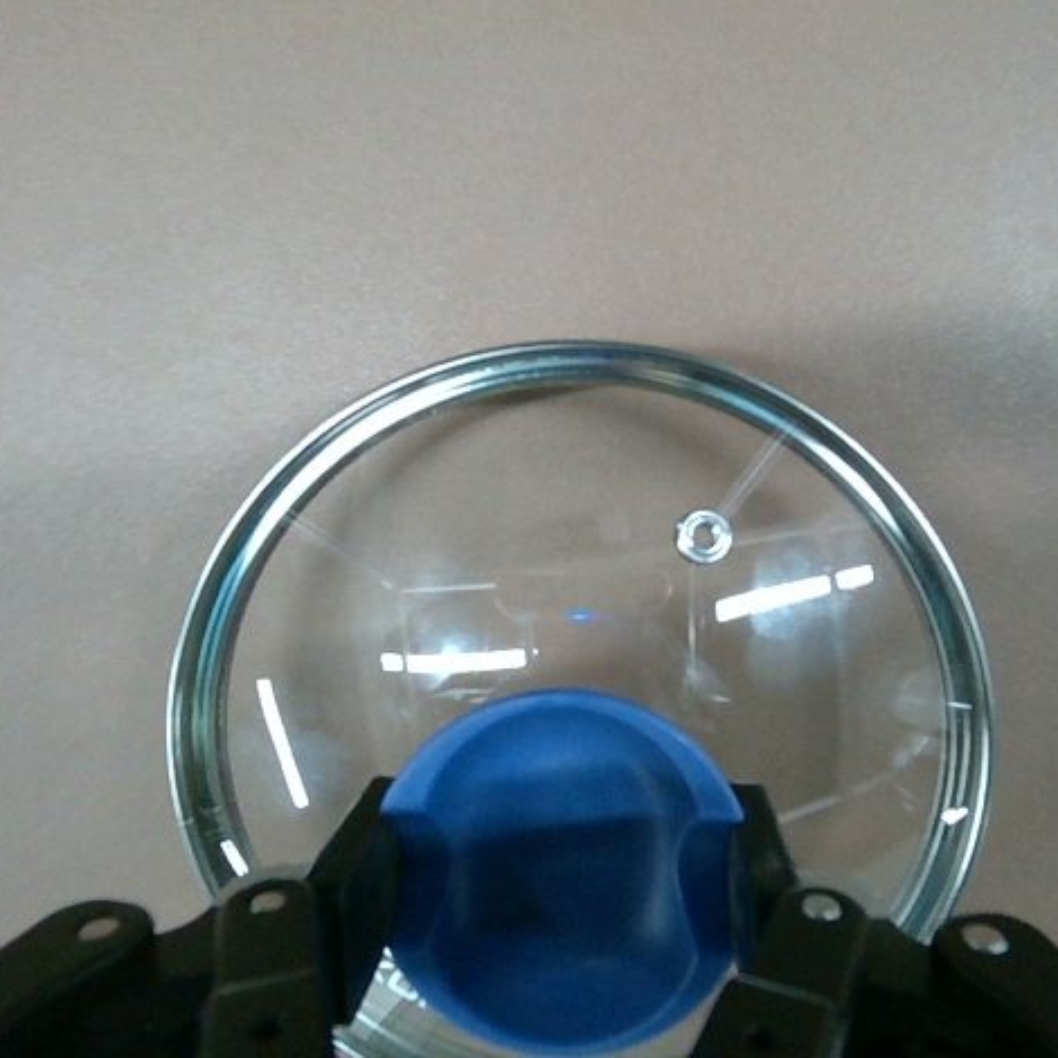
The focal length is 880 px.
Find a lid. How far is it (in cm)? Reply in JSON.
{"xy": [631, 523], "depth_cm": 20.6}
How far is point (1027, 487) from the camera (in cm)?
21.3
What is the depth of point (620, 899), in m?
0.138
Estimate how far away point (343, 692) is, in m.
0.211
